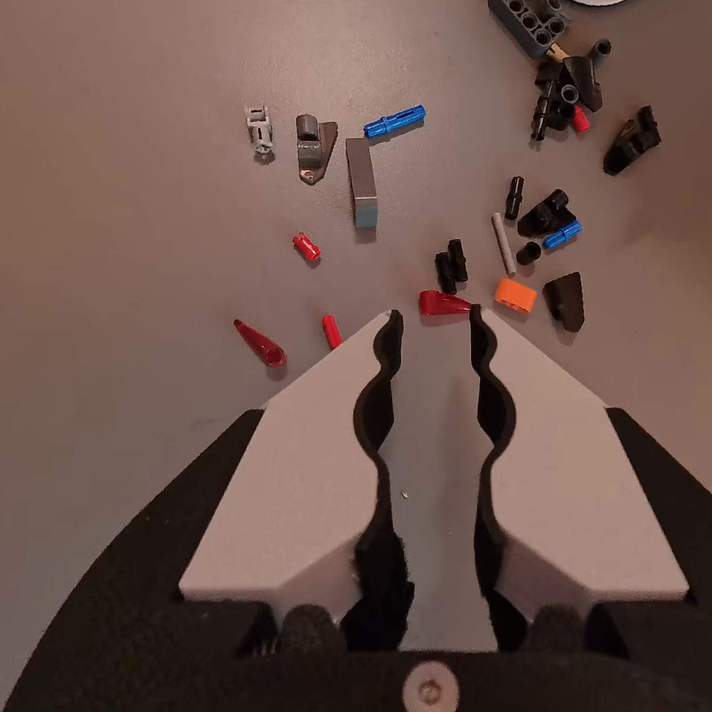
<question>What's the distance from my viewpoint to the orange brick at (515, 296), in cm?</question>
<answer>17.6 centimetres</answer>
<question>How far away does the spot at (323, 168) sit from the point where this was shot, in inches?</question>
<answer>7.2 inches</answer>
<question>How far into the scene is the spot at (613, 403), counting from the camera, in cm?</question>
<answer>18.1 centimetres</answer>
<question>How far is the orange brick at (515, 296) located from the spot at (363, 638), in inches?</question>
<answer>5.4 inches</answer>
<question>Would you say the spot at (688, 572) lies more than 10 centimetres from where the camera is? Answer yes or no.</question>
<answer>no</answer>
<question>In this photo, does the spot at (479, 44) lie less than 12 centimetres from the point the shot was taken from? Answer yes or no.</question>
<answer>no</answer>
